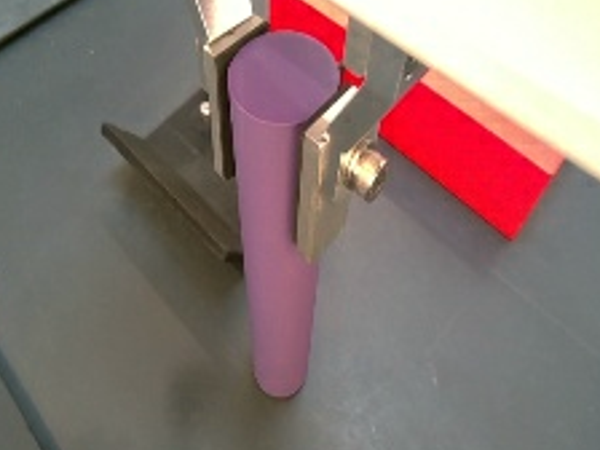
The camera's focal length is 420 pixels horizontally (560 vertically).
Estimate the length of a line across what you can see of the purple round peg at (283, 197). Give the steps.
True span ~ 14.6 cm
Edges: (283, 33), (283, 395)
Apparent span = 395 - 33 = 362 px
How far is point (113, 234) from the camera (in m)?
0.29
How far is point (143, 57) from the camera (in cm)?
36.7
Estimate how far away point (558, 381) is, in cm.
23.8
